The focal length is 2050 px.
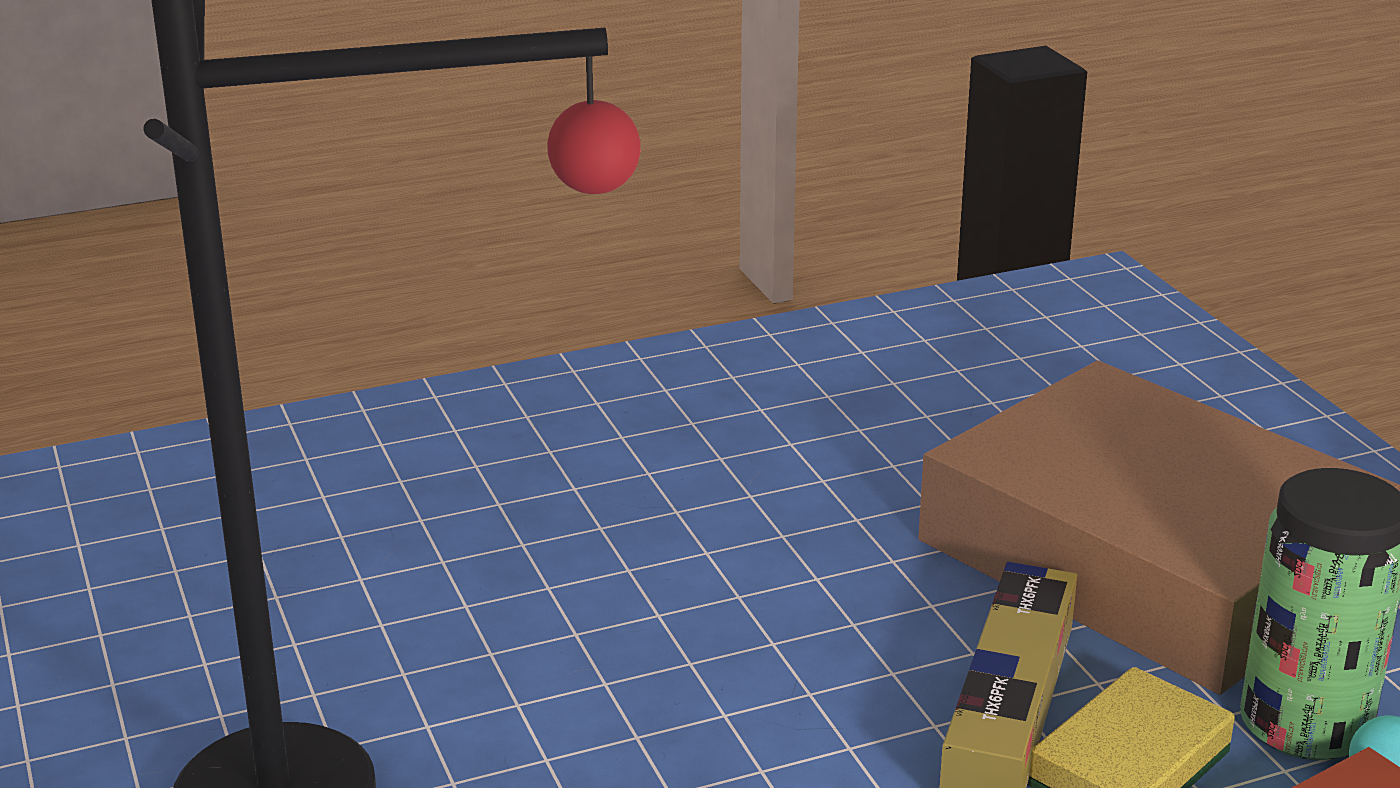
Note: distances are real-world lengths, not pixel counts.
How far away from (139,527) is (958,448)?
1.736ft

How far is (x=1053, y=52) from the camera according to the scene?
104.86 inches

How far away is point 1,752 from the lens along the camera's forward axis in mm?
1128

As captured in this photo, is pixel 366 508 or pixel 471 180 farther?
pixel 471 180

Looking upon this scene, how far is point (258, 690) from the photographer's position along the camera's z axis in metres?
1.046

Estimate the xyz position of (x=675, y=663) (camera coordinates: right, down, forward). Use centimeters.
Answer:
(-1.4, 15.7, 119.8)

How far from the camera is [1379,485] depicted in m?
1.086

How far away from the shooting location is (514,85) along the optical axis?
433.1 cm

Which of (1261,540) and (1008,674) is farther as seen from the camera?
(1261,540)

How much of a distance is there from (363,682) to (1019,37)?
366.0cm

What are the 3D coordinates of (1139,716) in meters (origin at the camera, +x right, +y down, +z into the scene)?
(0.238, 0.175, 1.111)

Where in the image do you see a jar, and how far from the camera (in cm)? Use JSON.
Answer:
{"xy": [1323, 612], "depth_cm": 106.9}

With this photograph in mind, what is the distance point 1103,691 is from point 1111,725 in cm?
3.0

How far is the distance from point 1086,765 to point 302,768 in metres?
0.415

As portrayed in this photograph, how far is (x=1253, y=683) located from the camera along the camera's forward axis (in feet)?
3.683

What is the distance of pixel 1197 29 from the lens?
464.0cm

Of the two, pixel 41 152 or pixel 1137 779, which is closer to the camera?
pixel 1137 779

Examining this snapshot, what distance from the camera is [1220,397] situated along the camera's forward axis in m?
1.478

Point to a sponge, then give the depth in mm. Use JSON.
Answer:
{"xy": [1134, 739], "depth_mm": 1094}
